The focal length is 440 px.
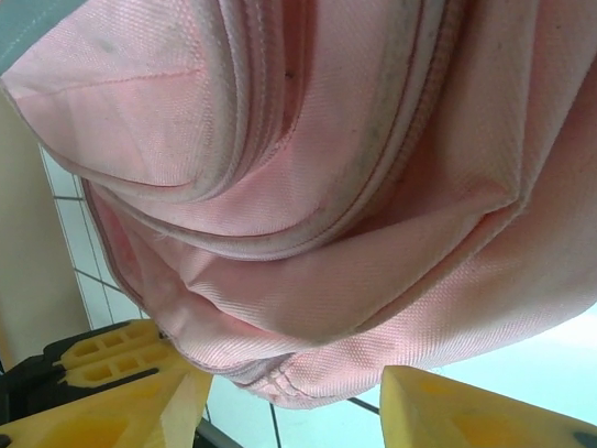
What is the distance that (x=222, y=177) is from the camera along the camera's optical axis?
0.099m

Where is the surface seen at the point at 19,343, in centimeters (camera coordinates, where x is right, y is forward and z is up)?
(-38.6, 57.5, -16.5)

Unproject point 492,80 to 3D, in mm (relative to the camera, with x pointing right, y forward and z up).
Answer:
(34, 77, 25)

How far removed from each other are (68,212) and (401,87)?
531mm

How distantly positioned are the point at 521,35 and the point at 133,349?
0.188 meters

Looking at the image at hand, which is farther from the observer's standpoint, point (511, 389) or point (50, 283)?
point (50, 283)

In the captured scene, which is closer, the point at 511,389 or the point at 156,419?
the point at 156,419

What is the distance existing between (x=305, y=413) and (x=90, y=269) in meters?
0.369

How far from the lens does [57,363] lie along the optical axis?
0.607ft

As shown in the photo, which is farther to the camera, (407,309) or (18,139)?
(18,139)

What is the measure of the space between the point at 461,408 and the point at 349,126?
5.4 cm

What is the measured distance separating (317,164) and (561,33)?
4.8cm

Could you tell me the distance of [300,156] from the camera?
0.096m

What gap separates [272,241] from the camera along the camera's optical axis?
10.7 centimetres

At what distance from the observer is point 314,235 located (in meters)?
0.100

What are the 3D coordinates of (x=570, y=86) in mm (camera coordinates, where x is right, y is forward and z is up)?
(47, 76, 24)

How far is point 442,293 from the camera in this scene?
0.097 m

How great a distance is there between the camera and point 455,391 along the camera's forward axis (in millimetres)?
77

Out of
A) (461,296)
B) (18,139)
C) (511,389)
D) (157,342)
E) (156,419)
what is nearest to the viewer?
(156,419)

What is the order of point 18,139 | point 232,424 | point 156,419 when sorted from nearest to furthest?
point 156,419 → point 232,424 → point 18,139

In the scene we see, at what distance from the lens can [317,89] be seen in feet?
0.288

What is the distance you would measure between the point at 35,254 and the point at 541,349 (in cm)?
61.8

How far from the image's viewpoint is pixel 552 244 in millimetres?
92
